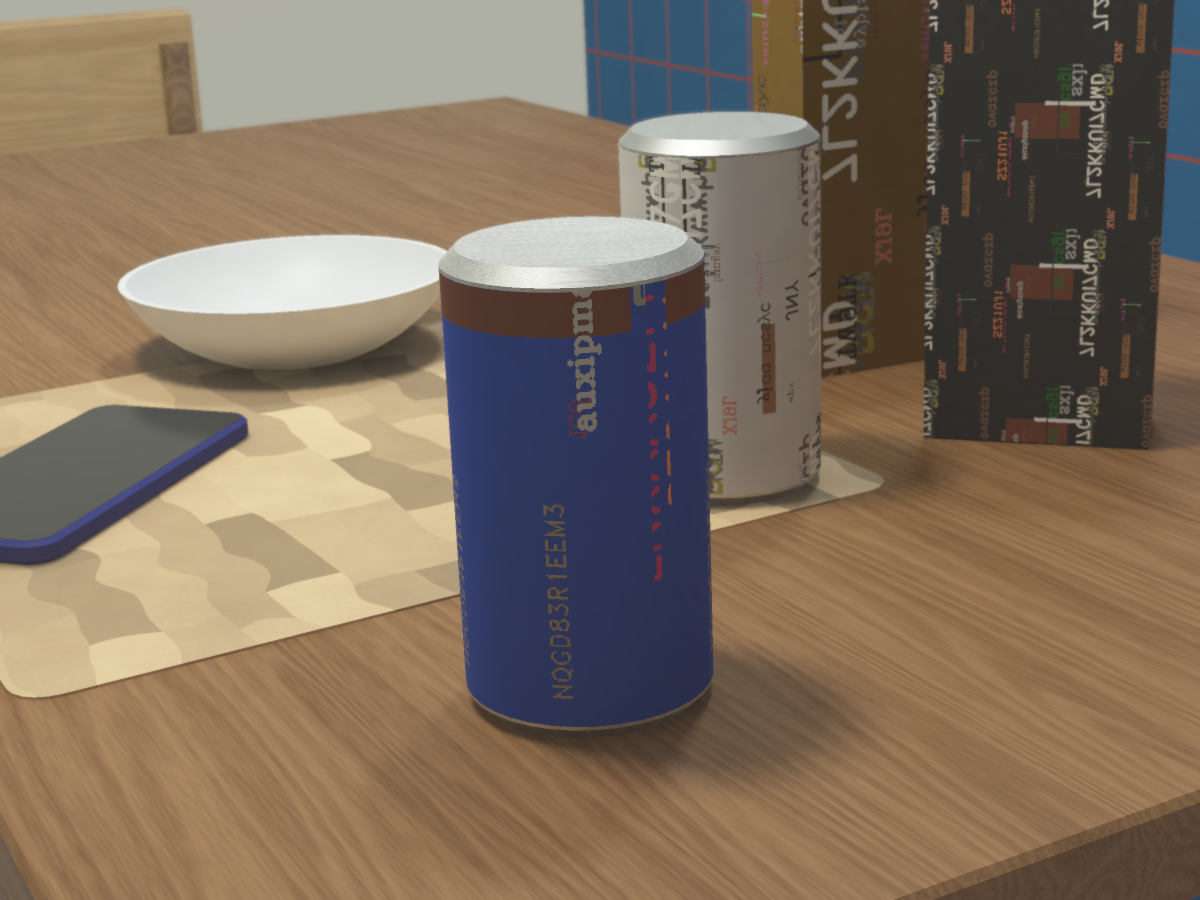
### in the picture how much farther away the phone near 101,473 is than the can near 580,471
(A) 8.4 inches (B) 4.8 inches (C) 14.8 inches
(A) 8.4 inches

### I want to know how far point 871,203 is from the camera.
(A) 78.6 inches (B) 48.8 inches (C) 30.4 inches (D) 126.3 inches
(C) 30.4 inches

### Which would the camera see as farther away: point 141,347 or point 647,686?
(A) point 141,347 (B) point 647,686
(A) point 141,347

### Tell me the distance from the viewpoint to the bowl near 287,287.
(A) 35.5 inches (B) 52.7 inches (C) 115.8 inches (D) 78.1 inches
(A) 35.5 inches

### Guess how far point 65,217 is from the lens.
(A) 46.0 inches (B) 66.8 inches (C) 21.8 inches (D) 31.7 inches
(A) 46.0 inches

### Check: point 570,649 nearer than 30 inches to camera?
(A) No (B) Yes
(B) Yes

